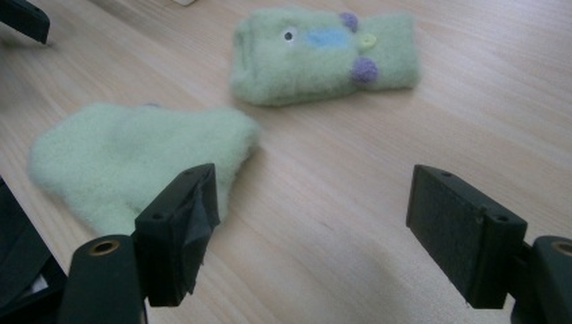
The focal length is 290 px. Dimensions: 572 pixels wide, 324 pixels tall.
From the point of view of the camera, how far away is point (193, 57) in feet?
0.68

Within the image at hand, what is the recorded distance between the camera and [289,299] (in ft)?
0.39

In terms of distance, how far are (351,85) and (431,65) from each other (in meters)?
0.06

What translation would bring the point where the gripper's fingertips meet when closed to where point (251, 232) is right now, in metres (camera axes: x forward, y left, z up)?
(0.023, 0.024, -0.026)

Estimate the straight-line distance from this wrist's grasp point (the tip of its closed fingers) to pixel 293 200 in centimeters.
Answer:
3.3

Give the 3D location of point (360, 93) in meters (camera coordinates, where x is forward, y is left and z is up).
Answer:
(0.175, -0.045, 0.041)

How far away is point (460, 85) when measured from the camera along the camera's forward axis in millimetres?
171

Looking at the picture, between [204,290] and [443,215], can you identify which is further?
[204,290]

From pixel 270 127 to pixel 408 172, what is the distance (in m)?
0.08

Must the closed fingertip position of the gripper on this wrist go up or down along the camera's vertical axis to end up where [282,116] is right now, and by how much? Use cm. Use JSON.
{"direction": "up", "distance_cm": 3.3}

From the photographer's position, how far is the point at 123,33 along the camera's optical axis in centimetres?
23.2

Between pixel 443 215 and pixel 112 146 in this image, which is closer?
pixel 443 215

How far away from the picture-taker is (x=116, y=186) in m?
0.14

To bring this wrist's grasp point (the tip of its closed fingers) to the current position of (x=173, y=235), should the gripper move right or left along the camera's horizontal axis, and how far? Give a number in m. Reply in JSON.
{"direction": "left", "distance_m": 0.033}

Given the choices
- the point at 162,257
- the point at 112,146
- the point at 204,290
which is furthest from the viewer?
the point at 112,146

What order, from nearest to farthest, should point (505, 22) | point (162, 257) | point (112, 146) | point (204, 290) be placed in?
point (162, 257) < point (204, 290) < point (112, 146) < point (505, 22)

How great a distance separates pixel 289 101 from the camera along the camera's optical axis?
0.17 m

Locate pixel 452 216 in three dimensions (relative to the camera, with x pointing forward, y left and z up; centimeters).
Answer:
(7.7, -4.4, -1.4)

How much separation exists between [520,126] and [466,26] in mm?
87

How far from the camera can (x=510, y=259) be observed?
0.07m

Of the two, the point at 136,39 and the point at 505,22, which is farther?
the point at 136,39

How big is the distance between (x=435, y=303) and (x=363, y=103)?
0.11m

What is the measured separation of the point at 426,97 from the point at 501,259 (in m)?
0.12

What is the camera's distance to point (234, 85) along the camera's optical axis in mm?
171

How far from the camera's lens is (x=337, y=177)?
5.78 inches

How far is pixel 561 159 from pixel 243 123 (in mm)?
156

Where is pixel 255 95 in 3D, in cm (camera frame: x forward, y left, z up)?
(16.3, 1.7, 3.7)
